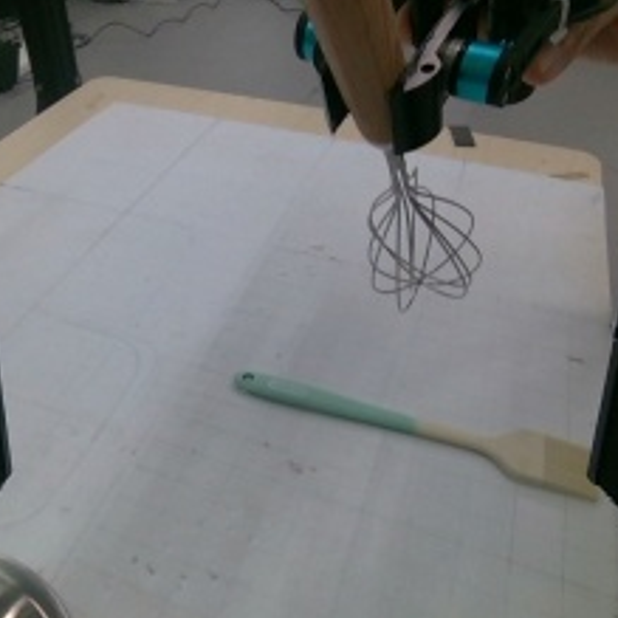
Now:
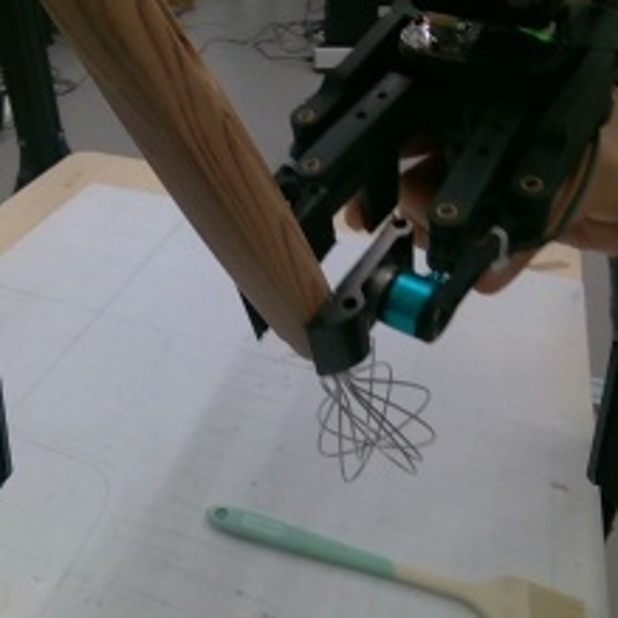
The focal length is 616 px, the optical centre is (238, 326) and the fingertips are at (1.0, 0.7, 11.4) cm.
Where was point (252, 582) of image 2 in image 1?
[279, 436]
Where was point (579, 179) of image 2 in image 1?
out of view
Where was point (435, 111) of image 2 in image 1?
out of view
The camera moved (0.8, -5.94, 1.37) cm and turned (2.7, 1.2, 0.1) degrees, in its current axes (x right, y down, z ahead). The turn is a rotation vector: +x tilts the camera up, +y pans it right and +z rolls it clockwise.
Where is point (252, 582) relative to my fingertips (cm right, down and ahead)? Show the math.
In image 1: (279, 436)
Lens distortion: small
With the camera's turn undone = (279, 436) rotated by (-2.7, -1.2, -0.1) degrees = (267, 466)
Disparity in y = 466 - 582 = -116 px
Pixels from centre = 466 - 326 = 140 px
Depth = (focal length · move down - pixels from centre · move ahead) / disparity = (616 · (-5.94) - 140 · 1.37) / (-116) = (-3659.04 - 191.8) / (-116) = -3850.84 / (-116) = 33.2 cm
Right of the camera = (x - centre x) · depth / focal length = (252 - 238) · 33.2 / 616 = 0.8 cm
Down from the camera = (y - centre y) · depth / focal length = (582 - 326) · 33.2 / 616 = 13.8 cm
Offset = (right, down, depth) - fingertips = (0.8, 13.8, 33.2) - (1.0, 0.7, 11.4) = (-0.2, 13.1, 21.8) cm
If I closed now, would that point be between the fingertips? no
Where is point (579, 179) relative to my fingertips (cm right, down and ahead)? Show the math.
In image 1: out of view, so can't triangulate
Estimated depth ≈ 18.0 cm
Right of the camera ≈ 10.1 cm
Down from the camera ≈ -4.4 cm
Offset = (right, down, depth) - fingertips = (10.1, -4.4, 18.0) - (1.0, 0.7, 11.4) = (9.1, -5.1, 6.6) cm
If I closed now, would that point be between the fingertips? no
